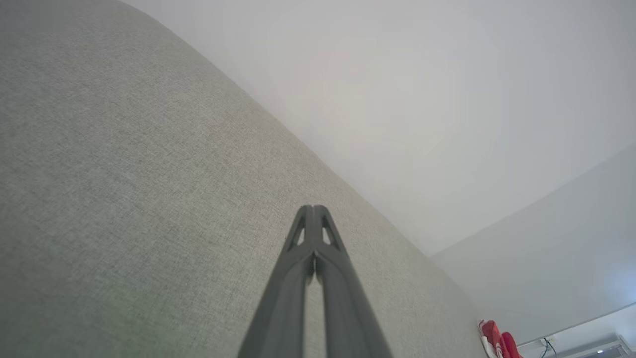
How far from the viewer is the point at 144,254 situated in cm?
16.5

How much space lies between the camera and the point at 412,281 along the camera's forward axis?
1.324 ft

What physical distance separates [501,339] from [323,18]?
76.4cm

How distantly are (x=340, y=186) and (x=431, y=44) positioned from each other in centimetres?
34.5

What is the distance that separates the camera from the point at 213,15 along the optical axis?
19.61 inches

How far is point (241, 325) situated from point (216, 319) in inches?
0.78

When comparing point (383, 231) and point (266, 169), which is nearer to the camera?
point (266, 169)

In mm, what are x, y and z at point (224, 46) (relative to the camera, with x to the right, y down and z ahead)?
(-200, -271, 526)

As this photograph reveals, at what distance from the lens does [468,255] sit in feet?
2.771

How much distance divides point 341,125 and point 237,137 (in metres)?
0.337

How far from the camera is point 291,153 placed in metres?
0.398

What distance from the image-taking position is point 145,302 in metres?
0.150

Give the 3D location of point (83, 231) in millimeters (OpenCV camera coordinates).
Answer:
(-147, 38, 149)

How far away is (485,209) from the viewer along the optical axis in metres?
0.718

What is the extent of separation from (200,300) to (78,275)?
0.241 feet

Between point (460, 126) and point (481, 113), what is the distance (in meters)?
0.052

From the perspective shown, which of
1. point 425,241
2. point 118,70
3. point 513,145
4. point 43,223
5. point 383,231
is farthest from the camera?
point 425,241

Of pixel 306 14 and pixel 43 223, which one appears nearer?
pixel 43 223

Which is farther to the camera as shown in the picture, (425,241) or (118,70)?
(425,241)

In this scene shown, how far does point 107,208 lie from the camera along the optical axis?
166mm

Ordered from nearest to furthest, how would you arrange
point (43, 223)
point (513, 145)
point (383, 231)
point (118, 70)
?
point (43, 223) < point (118, 70) < point (383, 231) < point (513, 145)

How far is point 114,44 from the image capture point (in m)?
0.286

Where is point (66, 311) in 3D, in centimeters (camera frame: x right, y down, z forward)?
(-13.5, 7.5, 12.4)
